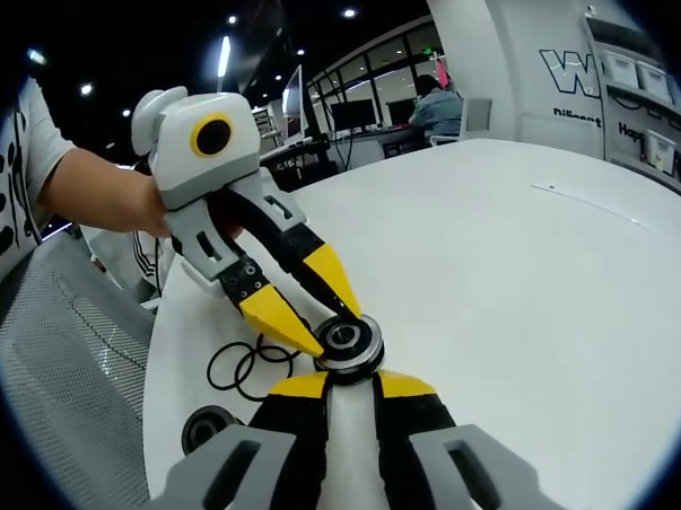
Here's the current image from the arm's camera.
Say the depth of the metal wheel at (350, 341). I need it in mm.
124 mm
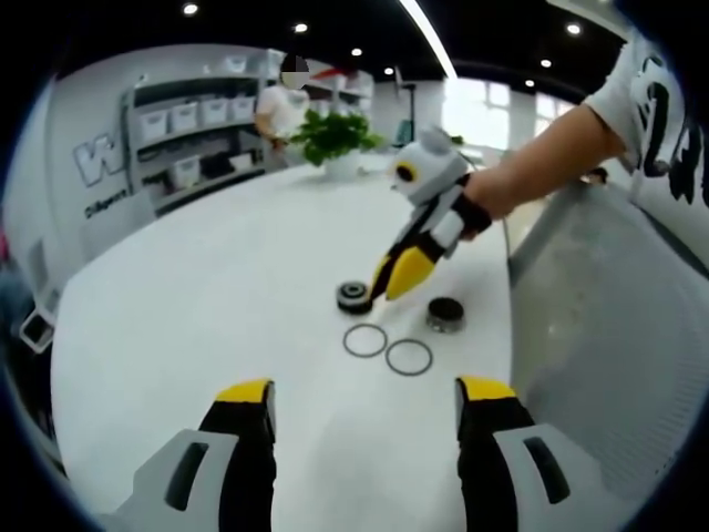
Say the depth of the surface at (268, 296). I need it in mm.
289 mm
